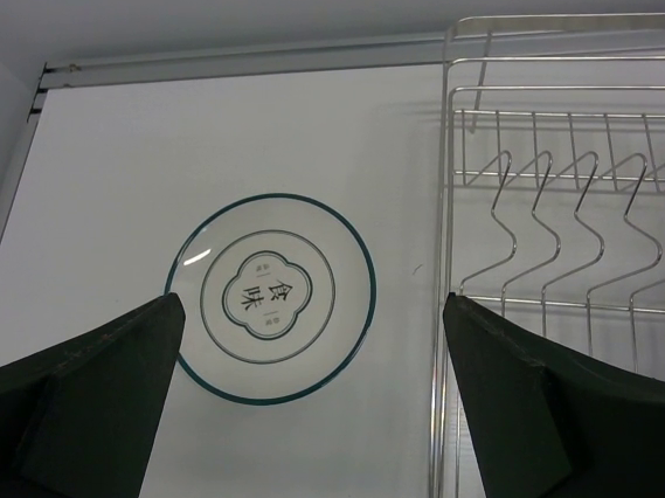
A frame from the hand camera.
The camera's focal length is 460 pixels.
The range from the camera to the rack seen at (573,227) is 38.3cm.
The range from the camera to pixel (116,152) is 48.0cm.
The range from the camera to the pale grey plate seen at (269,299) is 39.6cm.
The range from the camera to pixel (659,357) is 33.7cm.
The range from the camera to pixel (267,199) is 43.3cm.
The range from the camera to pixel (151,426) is 12.5cm.
